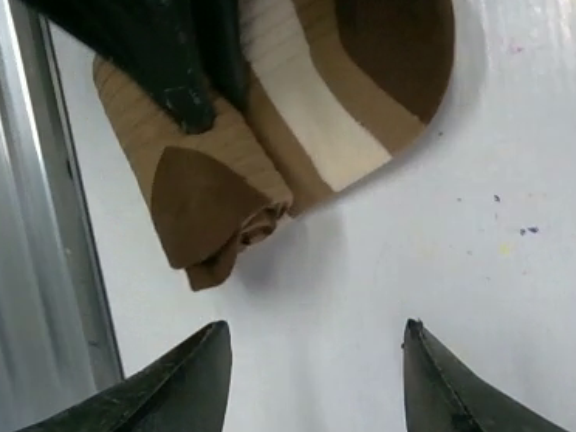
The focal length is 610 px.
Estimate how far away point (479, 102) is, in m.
0.216
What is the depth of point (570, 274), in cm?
21.6
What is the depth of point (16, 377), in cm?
28.6
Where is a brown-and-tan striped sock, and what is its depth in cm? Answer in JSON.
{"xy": [349, 25], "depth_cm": 21.2}
